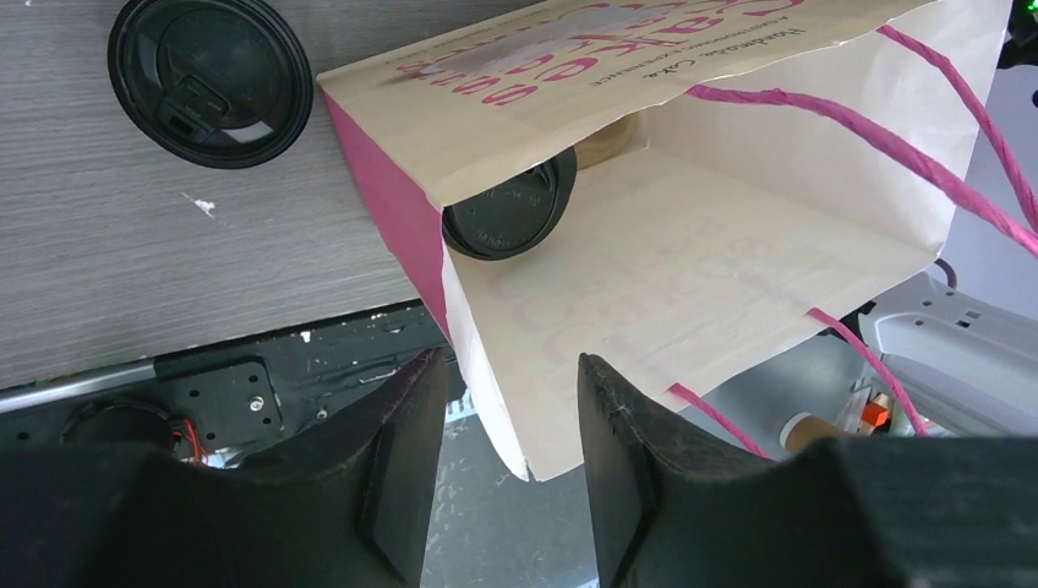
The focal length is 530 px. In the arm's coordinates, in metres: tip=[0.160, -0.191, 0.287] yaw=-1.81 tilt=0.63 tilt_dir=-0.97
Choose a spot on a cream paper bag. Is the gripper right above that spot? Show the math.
Cream paper bag: at (747, 221)
Spot straight below the gripper: (475, 322)
Offset right in the image ~ 0.183 m
Offset up in the image ~ -0.003 m
Image right, in the arm's axes = (cos(yaw), sin(yaw)) = (cos(-1.81), sin(-1.81)) = (-0.237, -0.972)
Image up, in the arm's axes = (-sin(yaw), cos(yaw)) = (0.972, -0.237)
Move = offset right * image right + offset up * image up = 0.183 * (-0.237, -0.972) + (-0.003) * (0.972, -0.237) = (-0.046, -0.177) m
Goal = tip + move = (0.160, -0.191) + (-0.046, -0.177) = (0.114, -0.368) m
Distance to move = sqrt((-0.046)**2 + (-0.177)**2) = 0.183 m
Lined up (within 0.02 m)? 0.183 >= 0.02, so no
